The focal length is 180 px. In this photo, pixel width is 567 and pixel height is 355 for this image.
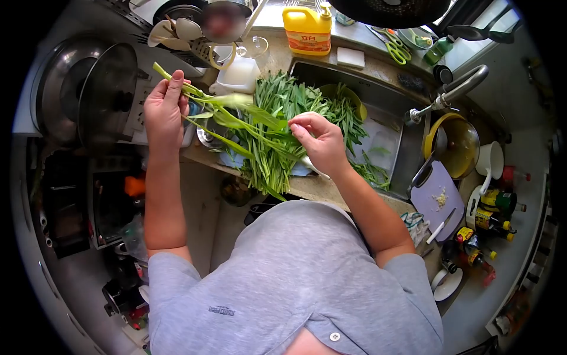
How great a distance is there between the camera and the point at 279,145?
0.346 metres

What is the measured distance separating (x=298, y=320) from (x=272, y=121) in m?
0.277

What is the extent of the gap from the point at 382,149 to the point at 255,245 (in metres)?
0.691

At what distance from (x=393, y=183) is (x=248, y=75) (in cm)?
73.5

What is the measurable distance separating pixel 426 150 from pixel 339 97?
1.344ft

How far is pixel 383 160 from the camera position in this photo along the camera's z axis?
0.733 metres

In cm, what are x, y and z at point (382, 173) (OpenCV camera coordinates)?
(43.5, -0.8, 75.1)

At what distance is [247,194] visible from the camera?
1.217 meters

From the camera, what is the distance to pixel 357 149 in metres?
0.768

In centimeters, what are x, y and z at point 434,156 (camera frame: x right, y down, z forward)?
(53.8, -6.6, 49.8)

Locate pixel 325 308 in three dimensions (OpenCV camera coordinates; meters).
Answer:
(0.044, 0.154, 0.166)

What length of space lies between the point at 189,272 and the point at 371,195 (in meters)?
0.362

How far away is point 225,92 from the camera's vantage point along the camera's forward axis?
586mm

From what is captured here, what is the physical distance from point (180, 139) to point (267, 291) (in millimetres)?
264

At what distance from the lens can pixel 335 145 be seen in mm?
296

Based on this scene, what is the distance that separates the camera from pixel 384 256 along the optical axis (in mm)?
314

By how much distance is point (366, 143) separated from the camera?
0.755m

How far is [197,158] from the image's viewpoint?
62.8cm
